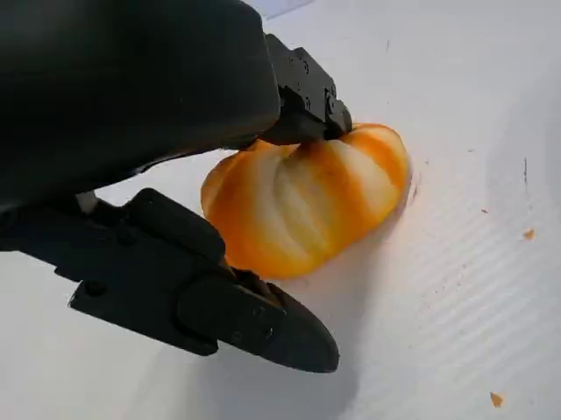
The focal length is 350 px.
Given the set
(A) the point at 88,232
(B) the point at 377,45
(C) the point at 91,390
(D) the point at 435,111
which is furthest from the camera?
(B) the point at 377,45

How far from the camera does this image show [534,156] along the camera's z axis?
0.534 ft

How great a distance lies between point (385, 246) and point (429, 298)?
0.111 ft

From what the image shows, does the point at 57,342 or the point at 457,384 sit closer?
the point at 457,384

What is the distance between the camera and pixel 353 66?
0.30 m

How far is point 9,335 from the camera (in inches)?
9.93

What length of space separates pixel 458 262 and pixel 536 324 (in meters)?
0.04

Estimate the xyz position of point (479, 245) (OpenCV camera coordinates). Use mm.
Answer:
(82, 14, 145)

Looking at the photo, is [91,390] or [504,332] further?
[91,390]

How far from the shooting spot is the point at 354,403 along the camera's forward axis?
0.12 metres

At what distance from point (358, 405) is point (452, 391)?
0.107 feet

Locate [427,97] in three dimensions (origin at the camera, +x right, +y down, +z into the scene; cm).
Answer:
(9.4, -7.6, 22.8)

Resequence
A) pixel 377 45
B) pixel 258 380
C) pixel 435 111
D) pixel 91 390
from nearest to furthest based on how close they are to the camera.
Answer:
pixel 258 380 < pixel 91 390 < pixel 435 111 < pixel 377 45

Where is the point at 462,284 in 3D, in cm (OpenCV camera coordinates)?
(7.1, 2.9, 13.7)

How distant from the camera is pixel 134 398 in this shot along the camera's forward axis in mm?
167

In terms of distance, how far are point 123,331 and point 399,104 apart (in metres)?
0.23

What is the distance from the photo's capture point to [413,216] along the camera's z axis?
6.66 inches

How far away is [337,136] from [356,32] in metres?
0.24

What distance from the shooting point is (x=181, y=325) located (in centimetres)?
8.9

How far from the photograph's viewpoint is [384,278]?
0.505ft

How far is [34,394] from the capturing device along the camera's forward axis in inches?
7.86

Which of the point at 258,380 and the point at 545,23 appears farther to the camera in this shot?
the point at 545,23
